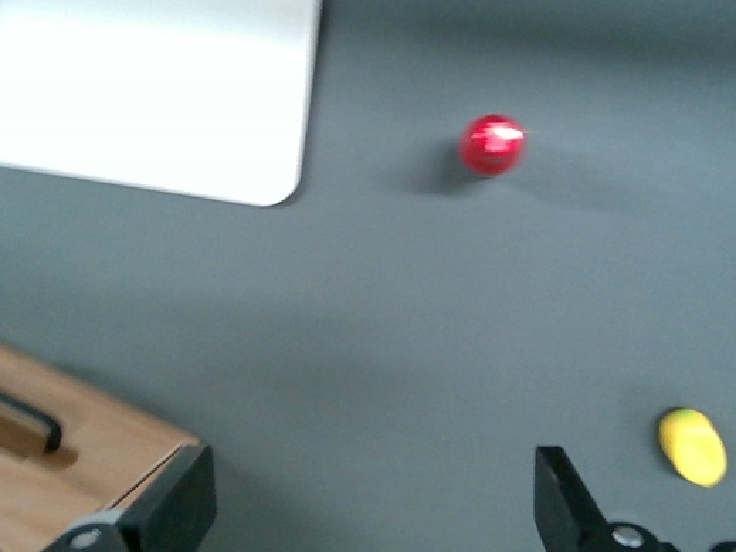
Distance of the spot at (149,63) from the lens? Roughly is fine. Answer in a sentence.
The camera is separated from the spot at (149,63) by 61 centimetres.
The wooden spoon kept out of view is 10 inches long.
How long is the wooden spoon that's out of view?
The wooden spoon is 10 inches long.
How far is the surface at (251,494) located from the surface at (253,263)? Roughly is fine. Answer in a sentence.
The distance from the surface at (251,494) to the surface at (253,263) is 28 centimetres.
Quick one: depth of the surface at (477,213)? Roughly is fine. Answer in a sentence.
From the look of it, the surface at (477,213) is 59 centimetres from the camera.
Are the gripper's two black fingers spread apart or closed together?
The two black fingers are spread wide apart.
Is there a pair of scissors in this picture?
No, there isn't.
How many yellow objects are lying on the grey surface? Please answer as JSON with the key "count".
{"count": 1}
Using depth, how far is the surface at (478,547) from the spot at (149,63)? Roughly is fine. Answer in a sentence.
Between the surface at (478,547) and the spot at (149,63), the distance is 67 centimetres.
